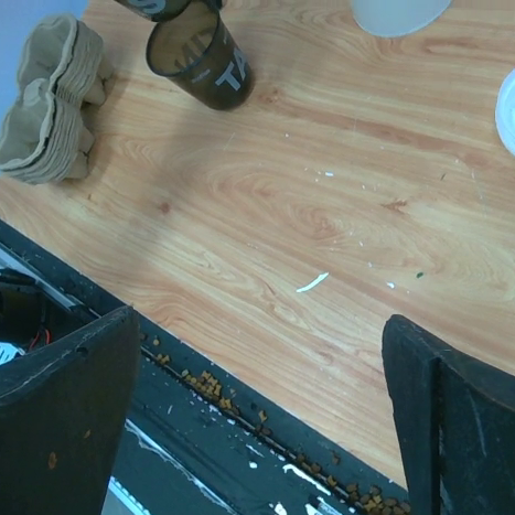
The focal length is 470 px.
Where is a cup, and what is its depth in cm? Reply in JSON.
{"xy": [196, 57], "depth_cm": 45.7}
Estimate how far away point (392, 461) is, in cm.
36.4
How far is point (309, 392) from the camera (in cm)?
40.8
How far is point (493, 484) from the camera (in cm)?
7.0
